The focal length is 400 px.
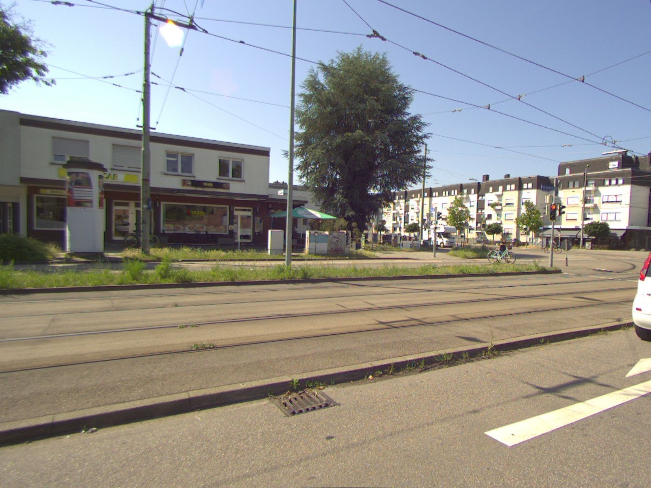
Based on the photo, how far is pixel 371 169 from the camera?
42.3 m

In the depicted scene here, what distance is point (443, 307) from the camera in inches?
321

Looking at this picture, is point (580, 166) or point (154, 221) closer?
point (154, 221)

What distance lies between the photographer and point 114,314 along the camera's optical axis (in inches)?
268

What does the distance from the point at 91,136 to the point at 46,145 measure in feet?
7.23

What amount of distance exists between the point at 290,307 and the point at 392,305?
2.09m

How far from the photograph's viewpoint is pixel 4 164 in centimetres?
2246

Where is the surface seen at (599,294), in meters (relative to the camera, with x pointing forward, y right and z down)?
(10.43, 7.44, 1.31)

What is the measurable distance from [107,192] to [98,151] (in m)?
3.02

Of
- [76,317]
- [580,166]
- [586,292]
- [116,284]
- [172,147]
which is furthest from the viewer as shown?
[580,166]

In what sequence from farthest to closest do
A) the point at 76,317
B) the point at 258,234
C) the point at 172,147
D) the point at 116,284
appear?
the point at 258,234
the point at 172,147
the point at 116,284
the point at 76,317

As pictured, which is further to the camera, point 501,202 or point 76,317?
point 501,202

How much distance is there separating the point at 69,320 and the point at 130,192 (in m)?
22.9

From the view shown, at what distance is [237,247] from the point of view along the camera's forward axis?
82.8ft

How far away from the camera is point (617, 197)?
2429 inches

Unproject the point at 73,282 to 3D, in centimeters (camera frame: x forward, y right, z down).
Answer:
(924, -555, 82)

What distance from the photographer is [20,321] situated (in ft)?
20.6

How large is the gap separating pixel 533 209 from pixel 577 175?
506 inches

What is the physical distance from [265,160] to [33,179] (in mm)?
13370

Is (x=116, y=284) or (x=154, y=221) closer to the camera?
(x=116, y=284)

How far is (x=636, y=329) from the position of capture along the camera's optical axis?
6176 millimetres

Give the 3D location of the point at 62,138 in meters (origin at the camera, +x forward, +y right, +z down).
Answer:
(23.73, -14.86, -5.76)

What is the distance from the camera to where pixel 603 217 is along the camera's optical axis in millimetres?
63709
